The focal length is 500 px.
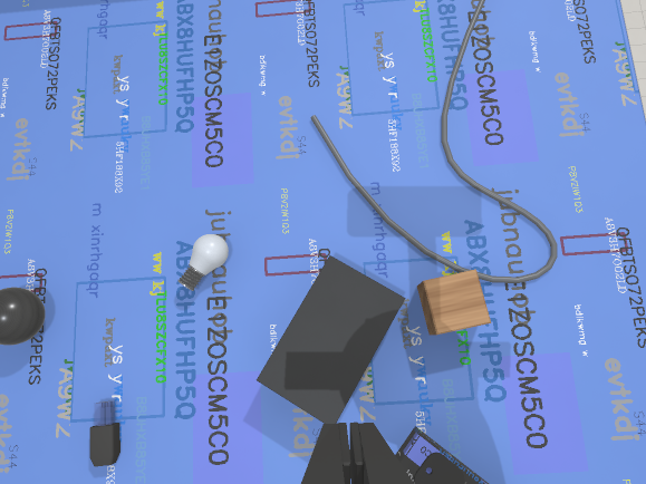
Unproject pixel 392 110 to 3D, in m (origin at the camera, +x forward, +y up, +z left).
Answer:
(0.383, 0.101, -0.053)

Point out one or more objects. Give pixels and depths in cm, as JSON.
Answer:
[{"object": "block", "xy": [330, 340], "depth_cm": 31.9}, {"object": "key", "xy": [441, 480], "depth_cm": 30.6}, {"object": "ball", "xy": [11, 316], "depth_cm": 33.3}, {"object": "plug", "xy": [104, 435], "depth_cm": 33.8}, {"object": "bulb", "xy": [204, 259], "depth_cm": 34.6}]

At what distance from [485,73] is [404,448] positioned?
0.918 feet

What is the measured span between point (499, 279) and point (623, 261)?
0.290 ft

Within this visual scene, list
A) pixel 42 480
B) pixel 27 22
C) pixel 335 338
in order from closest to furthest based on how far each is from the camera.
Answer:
1. pixel 335 338
2. pixel 42 480
3. pixel 27 22

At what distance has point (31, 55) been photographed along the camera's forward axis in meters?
0.41

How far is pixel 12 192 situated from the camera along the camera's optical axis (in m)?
0.39

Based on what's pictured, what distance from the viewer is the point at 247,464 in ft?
1.12

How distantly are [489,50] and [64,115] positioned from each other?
1.117 feet

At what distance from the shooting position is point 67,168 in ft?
1.28

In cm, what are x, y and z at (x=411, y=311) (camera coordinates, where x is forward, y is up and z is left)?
(35.3, -4.9, -6.2)

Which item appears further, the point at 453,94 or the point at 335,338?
the point at 453,94

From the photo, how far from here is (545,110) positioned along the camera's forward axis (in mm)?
375

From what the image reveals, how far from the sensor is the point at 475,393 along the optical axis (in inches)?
13.39

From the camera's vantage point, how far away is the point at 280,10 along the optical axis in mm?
406

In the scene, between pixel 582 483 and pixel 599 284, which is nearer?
pixel 582 483

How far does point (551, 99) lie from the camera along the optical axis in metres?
0.38

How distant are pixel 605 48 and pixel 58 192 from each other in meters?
0.44
